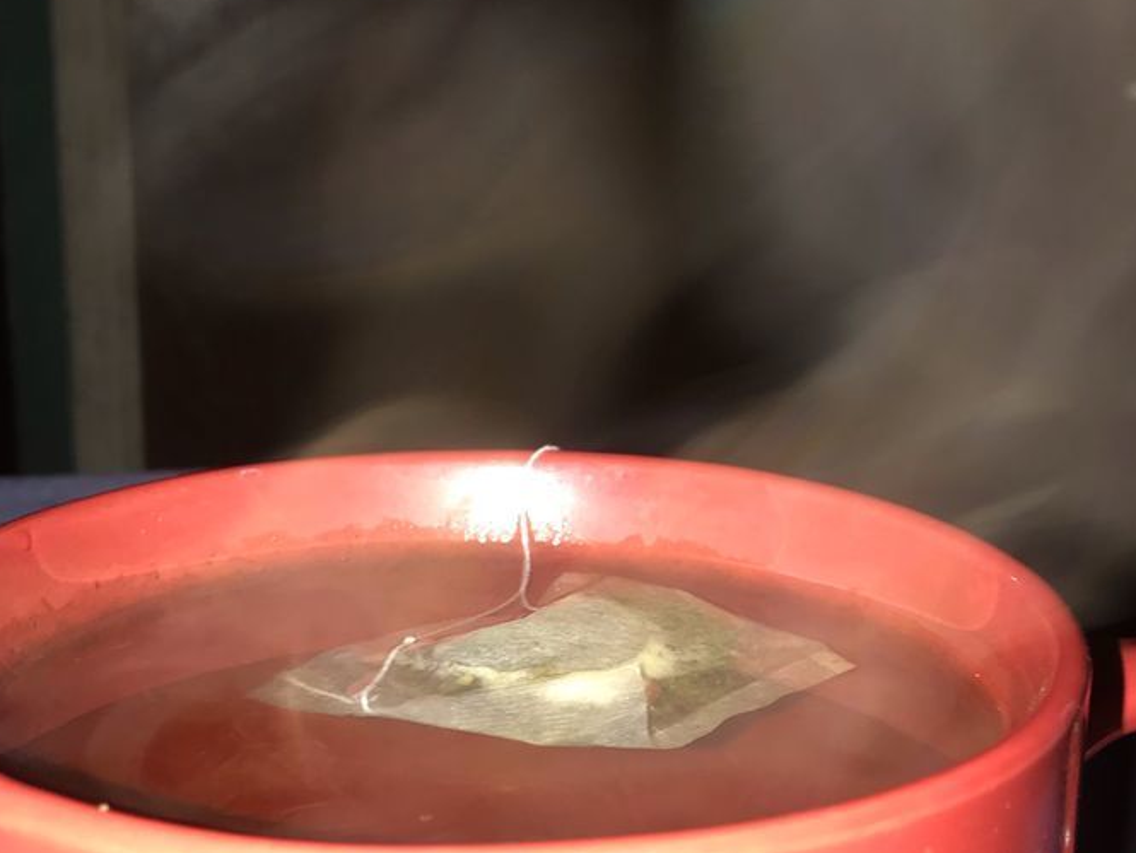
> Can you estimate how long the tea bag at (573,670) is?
6.2 centimeters.
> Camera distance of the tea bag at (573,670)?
28.8 centimeters.
